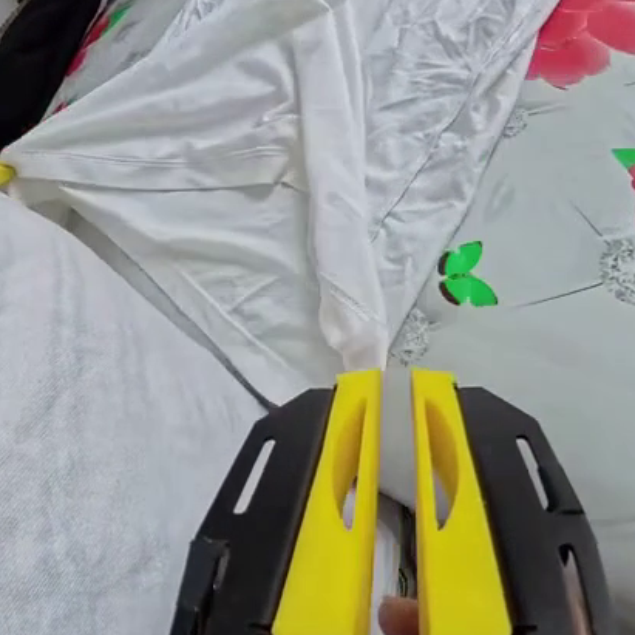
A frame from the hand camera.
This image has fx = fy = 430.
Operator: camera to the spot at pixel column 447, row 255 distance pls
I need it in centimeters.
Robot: 22.3 cm or so.
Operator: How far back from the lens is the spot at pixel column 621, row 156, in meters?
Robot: Around 0.191 m.
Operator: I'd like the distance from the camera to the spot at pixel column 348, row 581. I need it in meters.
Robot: The depth is 0.061 m.
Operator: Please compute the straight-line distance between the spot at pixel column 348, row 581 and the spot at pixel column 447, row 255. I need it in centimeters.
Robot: ~19.1 cm
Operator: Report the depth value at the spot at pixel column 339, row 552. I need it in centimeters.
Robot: It's about 6.6 cm away.
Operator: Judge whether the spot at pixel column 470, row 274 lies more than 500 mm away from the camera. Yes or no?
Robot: no
